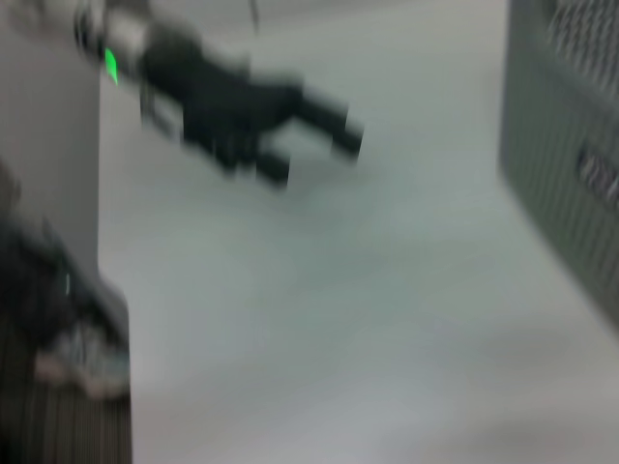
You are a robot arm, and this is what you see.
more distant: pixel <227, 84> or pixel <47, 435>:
Pixel <47, 435>.
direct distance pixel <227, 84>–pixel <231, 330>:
19.1 centimetres.
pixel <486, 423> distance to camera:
37.7 centimetres.
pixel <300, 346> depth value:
44.0 centimetres.
